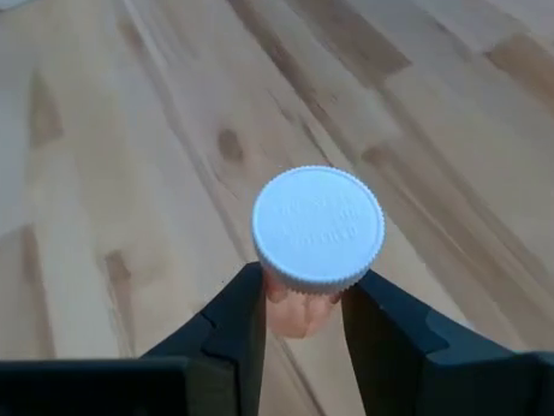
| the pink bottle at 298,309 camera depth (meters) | 0.10 |
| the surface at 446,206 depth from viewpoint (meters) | 0.24 |
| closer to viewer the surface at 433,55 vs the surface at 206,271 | surface at 206,271 |
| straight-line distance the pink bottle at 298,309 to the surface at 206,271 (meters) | 0.15 |
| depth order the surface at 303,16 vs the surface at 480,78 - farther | surface at 303,16 |
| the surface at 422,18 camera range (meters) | 0.32 |
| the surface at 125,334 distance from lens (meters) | 0.23 |
